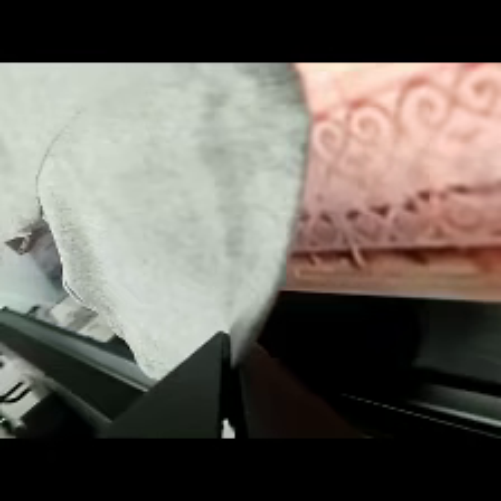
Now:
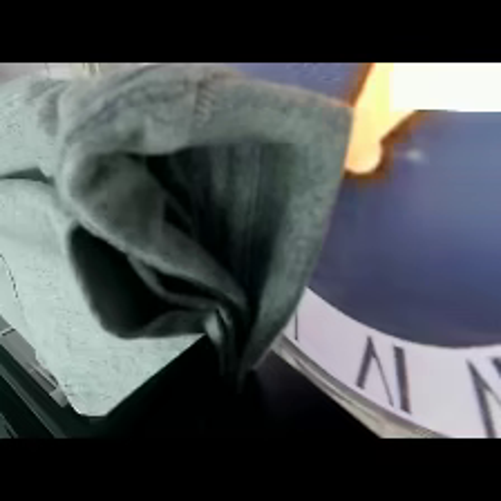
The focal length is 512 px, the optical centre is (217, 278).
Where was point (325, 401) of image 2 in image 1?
on the gripper
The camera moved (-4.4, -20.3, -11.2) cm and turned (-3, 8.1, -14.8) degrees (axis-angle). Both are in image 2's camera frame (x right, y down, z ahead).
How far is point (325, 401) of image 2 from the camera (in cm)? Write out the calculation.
In image 1: it moves with the camera, so can't triangulate
Estimated depth ≈ 11.5 cm
